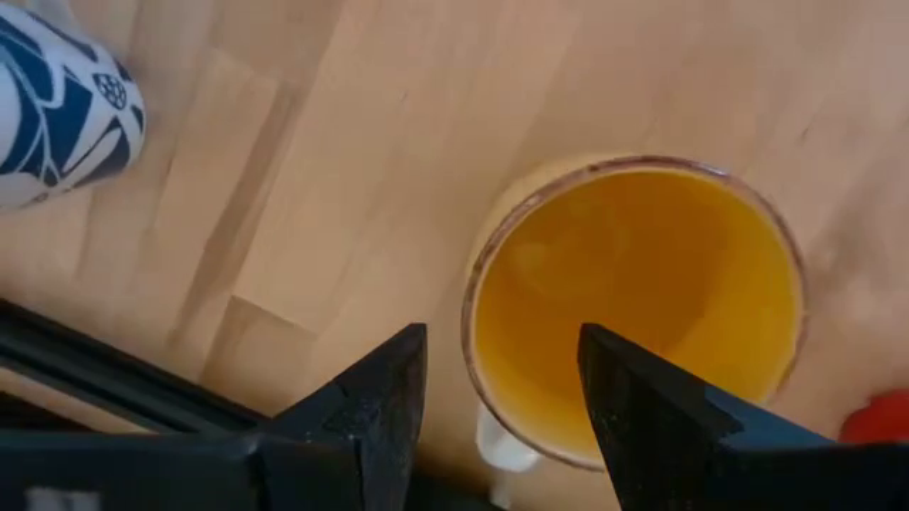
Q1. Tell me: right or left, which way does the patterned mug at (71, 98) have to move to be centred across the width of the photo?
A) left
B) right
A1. B)

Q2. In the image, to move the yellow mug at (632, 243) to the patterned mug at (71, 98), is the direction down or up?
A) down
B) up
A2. B)

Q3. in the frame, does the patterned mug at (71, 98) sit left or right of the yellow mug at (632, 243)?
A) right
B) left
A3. B)

